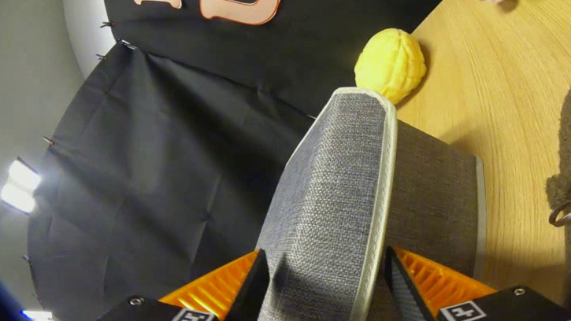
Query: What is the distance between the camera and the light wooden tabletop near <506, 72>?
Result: 19.8 cm.
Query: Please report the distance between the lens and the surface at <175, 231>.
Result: 88.4 cm.
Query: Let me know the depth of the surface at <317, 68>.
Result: 86.8 cm.
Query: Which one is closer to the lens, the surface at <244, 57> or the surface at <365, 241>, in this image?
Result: The surface at <365, 241>.
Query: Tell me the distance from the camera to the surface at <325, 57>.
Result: 79.7 cm.
